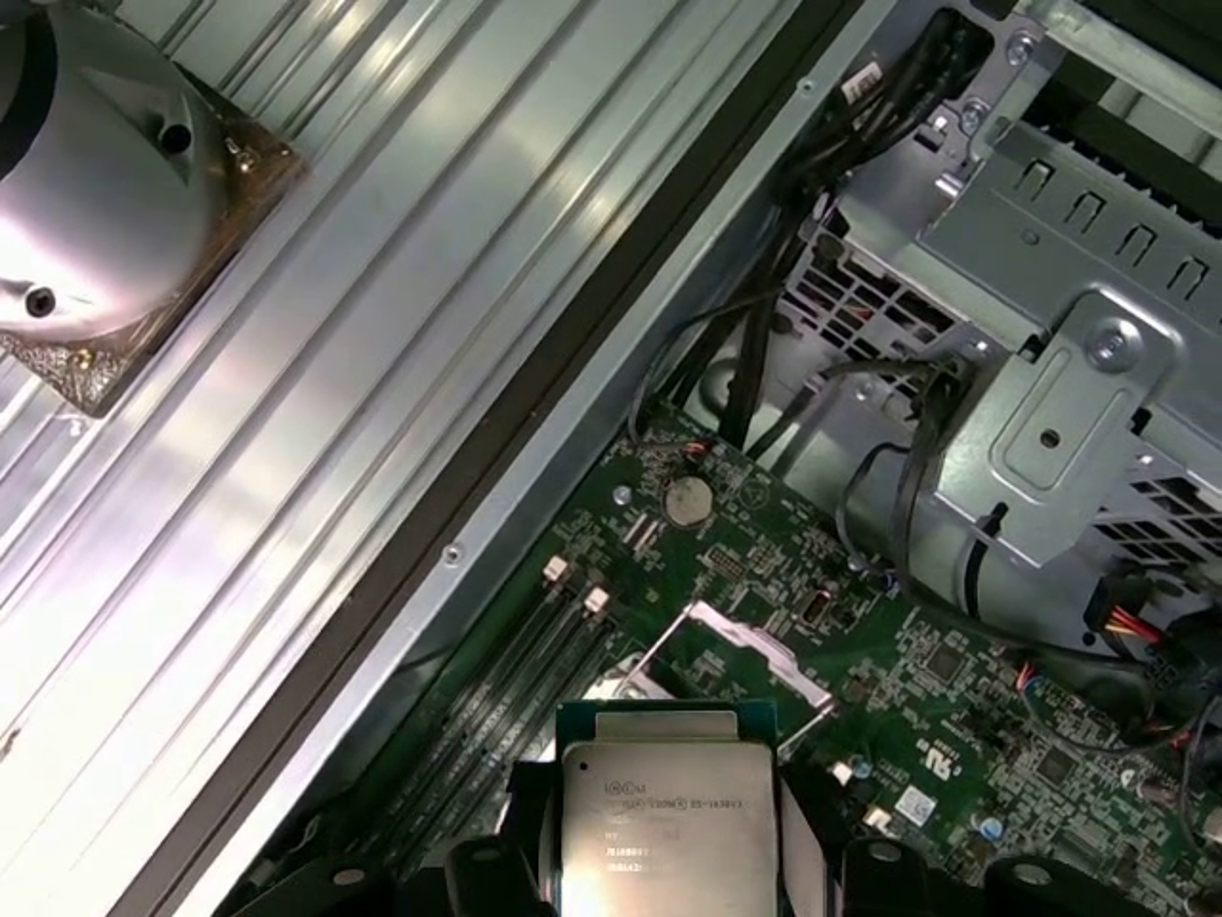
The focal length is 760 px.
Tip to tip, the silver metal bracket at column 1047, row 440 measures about 8 cm.
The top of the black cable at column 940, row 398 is 11 cm above the tabletop.
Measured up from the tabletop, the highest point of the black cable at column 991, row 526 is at 12 cm.
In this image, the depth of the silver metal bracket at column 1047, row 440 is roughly 23 cm.
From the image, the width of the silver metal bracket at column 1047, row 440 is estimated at 5 cm.
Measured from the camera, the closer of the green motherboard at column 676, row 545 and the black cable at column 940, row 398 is the black cable.
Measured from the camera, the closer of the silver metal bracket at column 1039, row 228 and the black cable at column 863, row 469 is the silver metal bracket.
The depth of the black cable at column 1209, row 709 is 28 cm.
